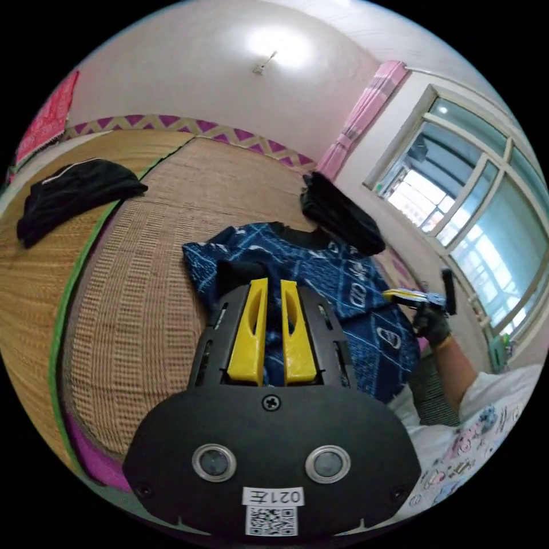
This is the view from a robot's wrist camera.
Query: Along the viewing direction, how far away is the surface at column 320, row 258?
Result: 48.3 cm.
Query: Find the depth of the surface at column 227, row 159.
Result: 90.7 cm.
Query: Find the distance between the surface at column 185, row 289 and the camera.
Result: 25.5 cm.
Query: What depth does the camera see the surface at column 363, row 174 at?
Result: 152.1 cm.
